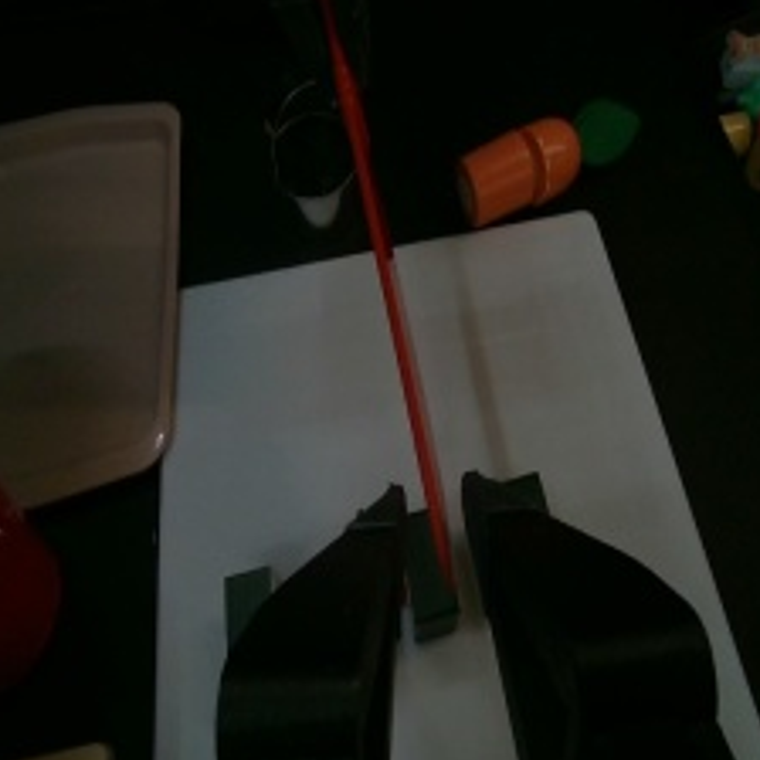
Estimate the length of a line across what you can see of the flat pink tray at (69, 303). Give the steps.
True size ≈ 20.4 cm
Edge pixels: (84, 110), (84, 490)
Size in the image = 490 - 110 = 380 px
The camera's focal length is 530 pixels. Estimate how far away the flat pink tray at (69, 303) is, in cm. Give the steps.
Distance from the camera = focal length * true size / size in the image = 530 * 20.4 / 380 = 28.5 cm
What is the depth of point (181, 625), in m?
0.241
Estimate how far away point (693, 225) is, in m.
0.307
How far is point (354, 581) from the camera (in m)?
0.090
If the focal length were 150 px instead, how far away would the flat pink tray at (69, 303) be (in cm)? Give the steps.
Distance from the camera = focal length * true size / size in the image = 150 * 20.4 / 380 = 8.1 cm
